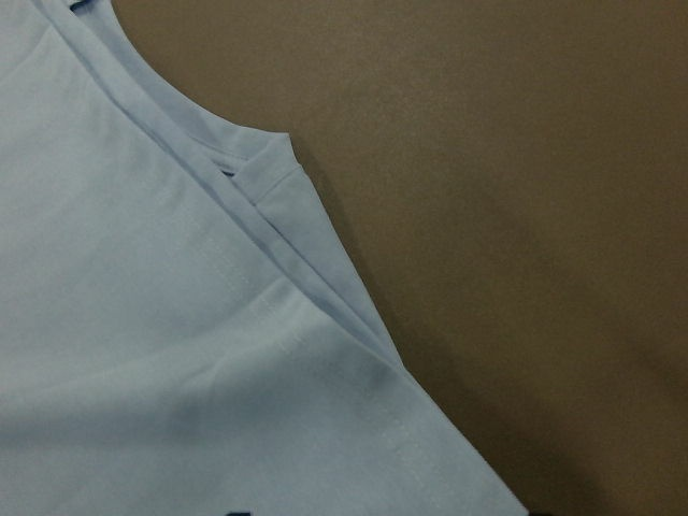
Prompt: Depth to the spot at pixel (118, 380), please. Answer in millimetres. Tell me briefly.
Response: Depth: 209 mm.

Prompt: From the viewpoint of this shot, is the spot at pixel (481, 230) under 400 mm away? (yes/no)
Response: yes

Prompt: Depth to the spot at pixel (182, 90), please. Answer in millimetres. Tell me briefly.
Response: The spot at pixel (182, 90) sits about 252 mm away.

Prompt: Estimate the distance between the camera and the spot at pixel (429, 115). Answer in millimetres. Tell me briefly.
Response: 217 mm from the camera.

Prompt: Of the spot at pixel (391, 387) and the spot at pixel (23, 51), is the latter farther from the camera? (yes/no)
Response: yes

